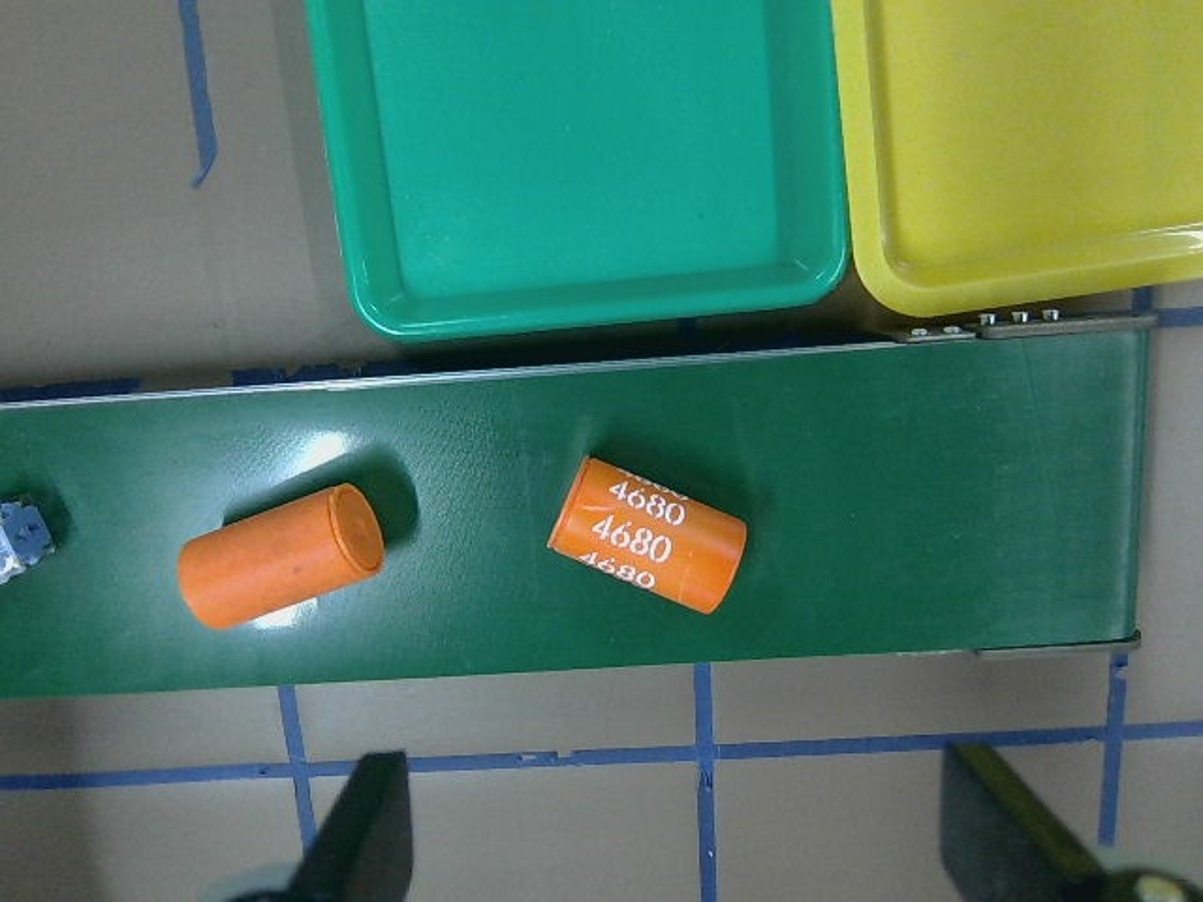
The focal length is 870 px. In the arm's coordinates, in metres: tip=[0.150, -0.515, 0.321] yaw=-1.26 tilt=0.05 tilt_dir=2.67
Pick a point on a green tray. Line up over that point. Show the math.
Green tray: pixel (561, 164)
Where the gripper would land: (652, 503)
Gap right in the image ≈ -0.043 m
Gap up in the image ≈ 0.160 m
Image right, in the arm's axes = (cos(yaw), sin(yaw)) = (cos(-1.26), sin(-1.26)) = (0.306, -0.952)
Image up, in the arm's axes = (-sin(yaw), cos(yaw)) = (0.952, 0.306)
Move = gap right · image right + gap up · image up = -0.043 · (0.306, -0.952) + 0.160 · (0.952, 0.306) = (0.139, 0.090) m
New position = tip + move = (0.150, -0.515) + (0.139, 0.090) = (0.289, -0.425) m
Distance to move = √(0.139² + 0.090²) = 0.166 m
Lined up to begin with (within 0.02 m)? 0.166 ≥ 0.02, so no
